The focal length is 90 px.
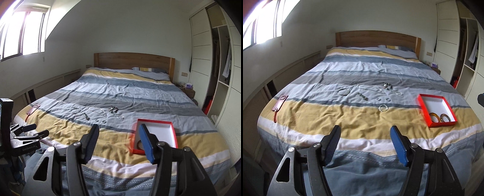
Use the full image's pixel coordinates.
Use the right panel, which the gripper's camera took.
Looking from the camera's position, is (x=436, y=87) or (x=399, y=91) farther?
(x=436, y=87)

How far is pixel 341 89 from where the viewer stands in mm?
537

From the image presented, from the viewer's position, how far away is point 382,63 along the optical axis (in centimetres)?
103.7

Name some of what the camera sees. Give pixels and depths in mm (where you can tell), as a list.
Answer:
- silver bangle (343,91)
- red leather tag (279,103)
- red box (437,111): 408 mm
- chain necklace (370,88)
- open wardrobe (464,52)
- silver bracelet (383,107)

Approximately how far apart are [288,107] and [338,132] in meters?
0.470

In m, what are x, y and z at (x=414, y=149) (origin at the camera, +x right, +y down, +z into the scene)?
(0.042, 0.040, 0.065)

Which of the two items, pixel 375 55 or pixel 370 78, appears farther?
pixel 375 55

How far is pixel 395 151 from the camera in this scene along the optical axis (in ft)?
0.796

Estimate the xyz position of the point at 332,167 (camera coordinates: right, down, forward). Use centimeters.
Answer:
(-9.5, 18.6, 20.7)

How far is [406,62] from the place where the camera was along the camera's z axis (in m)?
1.179

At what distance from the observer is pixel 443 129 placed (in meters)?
0.308

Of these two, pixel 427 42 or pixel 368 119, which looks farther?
pixel 427 42

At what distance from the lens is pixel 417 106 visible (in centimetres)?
43.5

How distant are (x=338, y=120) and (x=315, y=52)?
203.4 cm

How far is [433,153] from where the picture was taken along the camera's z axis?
0.059 m

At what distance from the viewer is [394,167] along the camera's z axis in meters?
0.217

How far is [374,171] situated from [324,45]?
238.3cm

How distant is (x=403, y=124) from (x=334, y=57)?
52.42 inches
